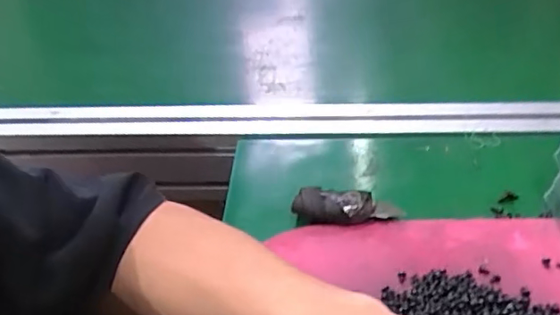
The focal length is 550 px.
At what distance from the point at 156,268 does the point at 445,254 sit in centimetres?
17.9

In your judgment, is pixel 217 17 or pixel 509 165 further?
pixel 217 17

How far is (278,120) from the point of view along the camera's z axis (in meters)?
0.470

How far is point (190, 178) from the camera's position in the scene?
51.0 cm

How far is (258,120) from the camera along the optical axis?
0.469 m

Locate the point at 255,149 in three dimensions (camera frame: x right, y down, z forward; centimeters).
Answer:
(-2.0, -0.7, 46.3)

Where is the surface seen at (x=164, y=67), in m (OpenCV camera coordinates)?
(-0.295, -0.231, 1.406)

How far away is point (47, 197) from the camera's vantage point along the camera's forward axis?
309mm

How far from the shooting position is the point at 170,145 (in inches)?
18.80

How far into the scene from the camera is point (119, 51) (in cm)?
145.5

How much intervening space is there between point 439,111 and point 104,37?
1.204 meters

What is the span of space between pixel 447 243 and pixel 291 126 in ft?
0.565

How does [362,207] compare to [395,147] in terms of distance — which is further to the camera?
[395,147]

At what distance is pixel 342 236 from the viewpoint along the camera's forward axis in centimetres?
35.9

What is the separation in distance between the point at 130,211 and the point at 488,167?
0.844 feet

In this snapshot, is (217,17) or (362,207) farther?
(217,17)

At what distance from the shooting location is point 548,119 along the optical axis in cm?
46.0

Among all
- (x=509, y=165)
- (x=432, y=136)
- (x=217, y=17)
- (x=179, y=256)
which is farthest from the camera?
(x=217, y=17)

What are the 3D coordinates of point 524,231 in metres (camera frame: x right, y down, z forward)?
(0.157, 0.048, 0.350)

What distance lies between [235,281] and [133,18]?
122.6 centimetres

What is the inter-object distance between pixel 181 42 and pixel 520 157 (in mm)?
1049

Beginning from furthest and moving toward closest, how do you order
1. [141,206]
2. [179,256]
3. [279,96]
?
[279,96]
[141,206]
[179,256]

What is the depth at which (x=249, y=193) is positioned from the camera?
0.503 m
